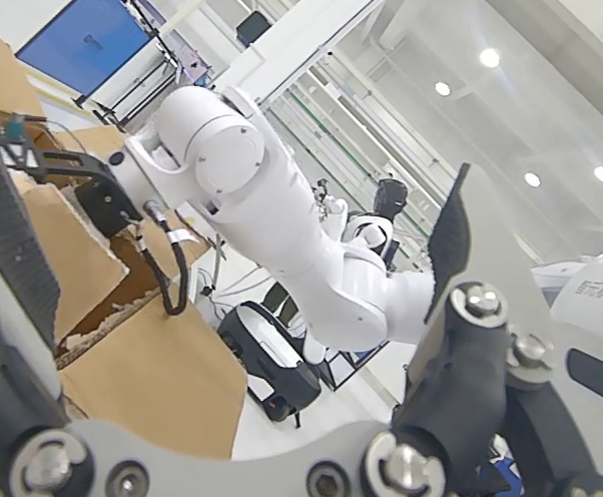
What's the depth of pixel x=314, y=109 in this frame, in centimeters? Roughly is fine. Roughly 724cm.
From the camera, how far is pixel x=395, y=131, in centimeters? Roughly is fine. Roughly 727cm.
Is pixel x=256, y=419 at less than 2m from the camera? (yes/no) No.
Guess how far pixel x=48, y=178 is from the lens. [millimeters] Roughly 356mm.
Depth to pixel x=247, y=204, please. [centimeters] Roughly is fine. Roughly 46cm.
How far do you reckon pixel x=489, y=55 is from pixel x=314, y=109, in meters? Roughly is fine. Roughly 2.52m.
